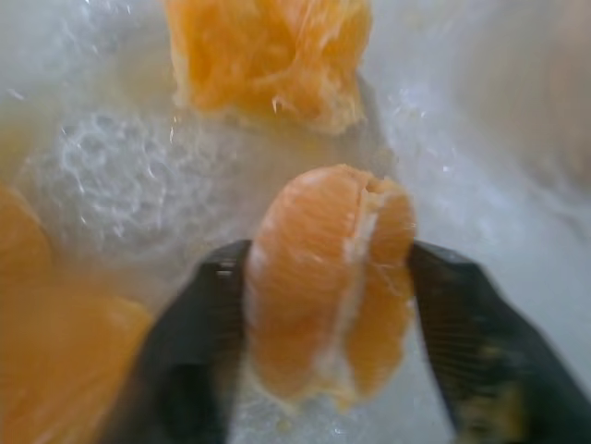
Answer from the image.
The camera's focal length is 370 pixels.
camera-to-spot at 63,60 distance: 3.8 in.
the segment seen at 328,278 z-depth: 3.4 in.
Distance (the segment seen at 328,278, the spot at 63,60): 3.6 in.
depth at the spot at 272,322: 3.5 in.
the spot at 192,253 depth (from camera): 4.2 in.
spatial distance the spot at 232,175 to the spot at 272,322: 1.7 in.
